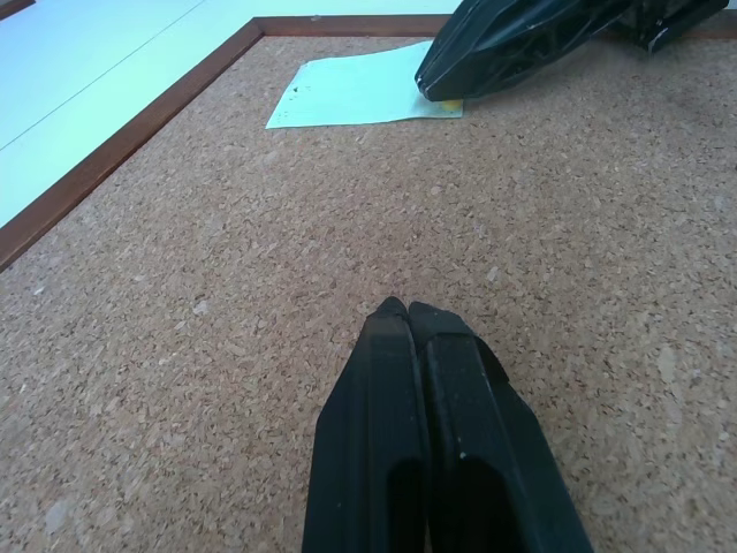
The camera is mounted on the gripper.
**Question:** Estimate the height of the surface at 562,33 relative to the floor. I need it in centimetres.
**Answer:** roughly 2.0 centimetres

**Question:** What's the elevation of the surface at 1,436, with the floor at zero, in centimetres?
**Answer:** roughly 0.0 centimetres

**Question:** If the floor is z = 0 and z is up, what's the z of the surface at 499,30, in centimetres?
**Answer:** roughly 2.5 centimetres

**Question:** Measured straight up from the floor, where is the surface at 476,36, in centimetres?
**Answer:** roughly 2.4 centimetres

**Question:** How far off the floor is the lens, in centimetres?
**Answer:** roughly 9.1 centimetres

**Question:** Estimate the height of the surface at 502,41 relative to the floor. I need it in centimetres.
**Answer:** roughly 2.3 centimetres

